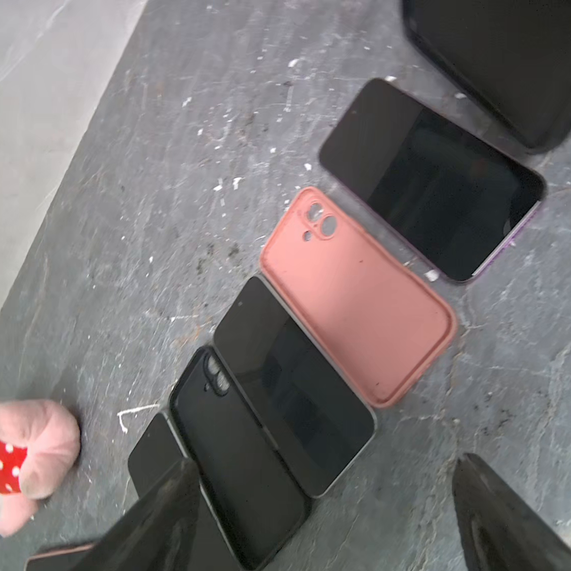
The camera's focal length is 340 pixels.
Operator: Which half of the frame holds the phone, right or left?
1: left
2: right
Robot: 2
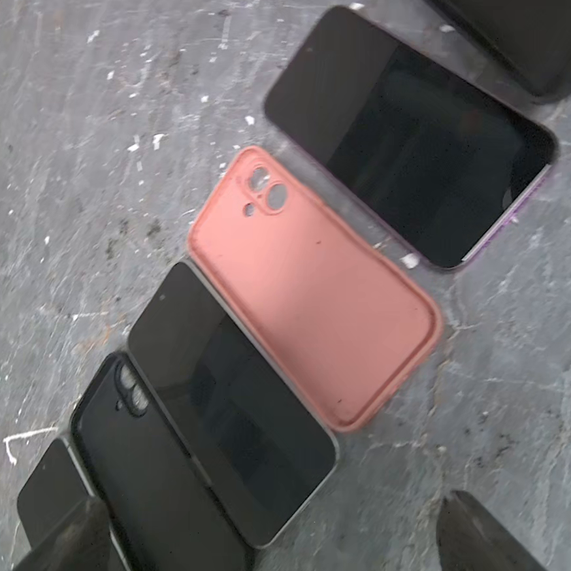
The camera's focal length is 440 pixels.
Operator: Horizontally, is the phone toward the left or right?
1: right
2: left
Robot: 1
